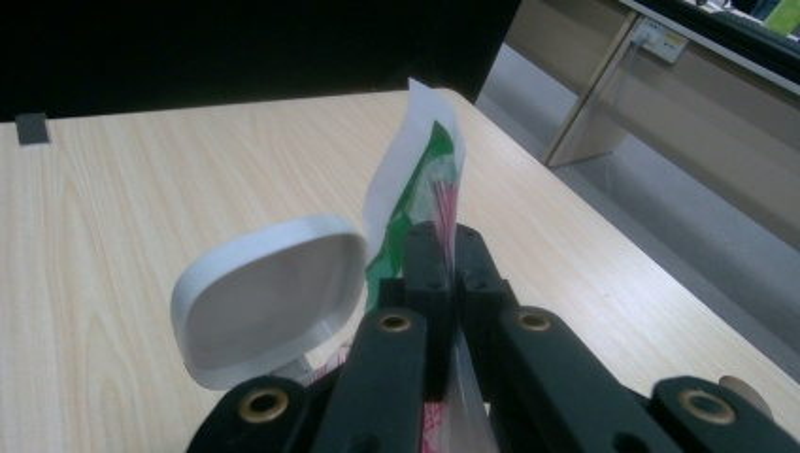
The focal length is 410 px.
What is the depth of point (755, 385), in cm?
39.3
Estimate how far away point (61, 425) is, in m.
0.231
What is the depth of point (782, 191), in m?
1.250
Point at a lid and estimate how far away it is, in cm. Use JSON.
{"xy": [268, 302], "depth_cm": 15.5}
